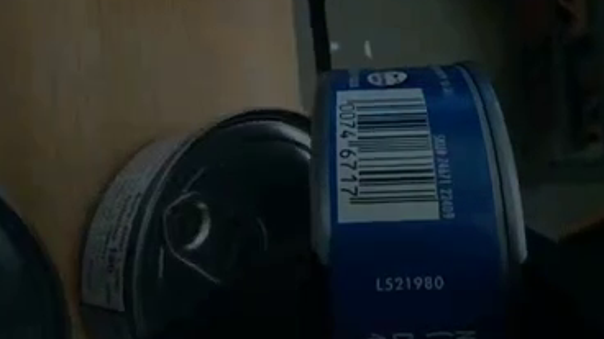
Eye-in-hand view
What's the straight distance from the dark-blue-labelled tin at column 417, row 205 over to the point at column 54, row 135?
Approximately 9.8 centimetres.
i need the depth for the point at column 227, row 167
Approximately 13.7 centimetres.
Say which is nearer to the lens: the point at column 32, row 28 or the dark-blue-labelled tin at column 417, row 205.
The dark-blue-labelled tin at column 417, row 205.
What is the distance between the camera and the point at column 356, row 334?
Approximately 8.4 centimetres.
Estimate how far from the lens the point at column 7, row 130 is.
Approximately 13.2 centimetres.
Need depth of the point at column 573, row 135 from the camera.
Approximately 276.8 centimetres.
